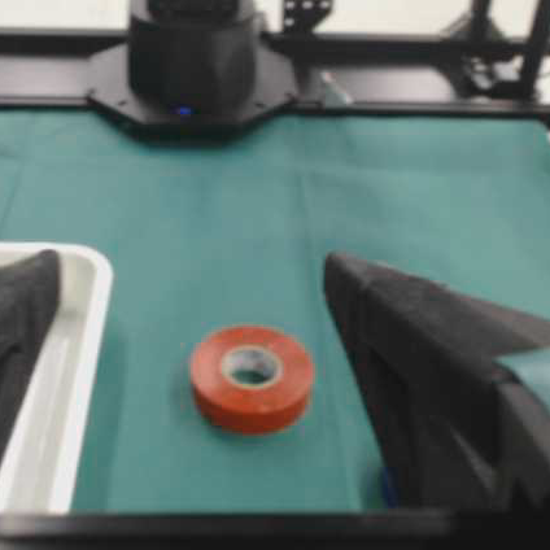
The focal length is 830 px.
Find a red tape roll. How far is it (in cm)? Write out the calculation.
Position in the image: (251, 374)
Opposite edges: (191, 380), (313, 380)
Size in the image = 313 - 191 = 122 px
Physical size ≈ 7.3 cm
Distance = focal length · physical size / size in the image = 830 · 7.3 / 122 = 49.7 cm
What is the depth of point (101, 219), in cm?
65.8
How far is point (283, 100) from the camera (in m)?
0.785
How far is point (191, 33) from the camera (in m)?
0.737
